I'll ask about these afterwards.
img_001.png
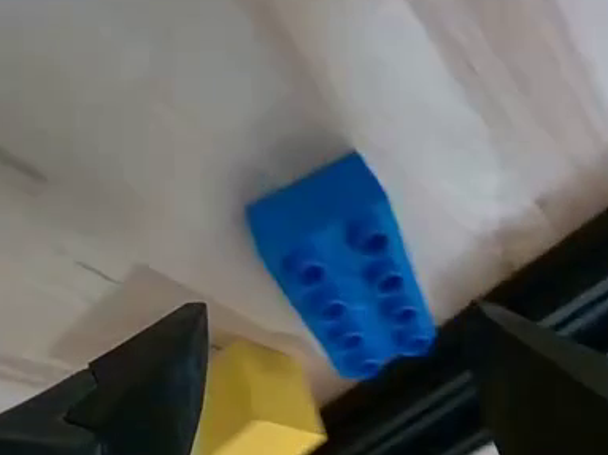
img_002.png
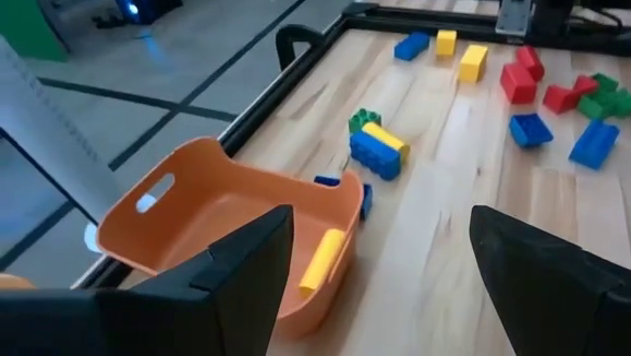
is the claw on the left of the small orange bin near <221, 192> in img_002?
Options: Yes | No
No
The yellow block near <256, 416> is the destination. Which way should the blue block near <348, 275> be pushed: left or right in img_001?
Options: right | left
left
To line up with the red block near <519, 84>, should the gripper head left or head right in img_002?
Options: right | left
right
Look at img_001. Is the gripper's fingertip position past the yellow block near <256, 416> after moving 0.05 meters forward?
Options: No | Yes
Yes
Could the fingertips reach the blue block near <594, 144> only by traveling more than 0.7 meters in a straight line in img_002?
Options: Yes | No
No
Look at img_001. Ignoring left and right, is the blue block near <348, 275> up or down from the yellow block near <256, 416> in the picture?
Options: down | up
up
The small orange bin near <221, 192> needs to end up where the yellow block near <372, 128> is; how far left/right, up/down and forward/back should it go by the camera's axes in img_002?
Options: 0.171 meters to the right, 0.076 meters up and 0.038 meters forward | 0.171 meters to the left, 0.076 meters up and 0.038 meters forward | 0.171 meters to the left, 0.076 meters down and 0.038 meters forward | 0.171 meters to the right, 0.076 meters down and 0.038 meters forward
0.171 meters to the right, 0.076 meters up and 0.038 meters forward
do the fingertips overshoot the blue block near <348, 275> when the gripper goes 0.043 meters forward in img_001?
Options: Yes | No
Yes
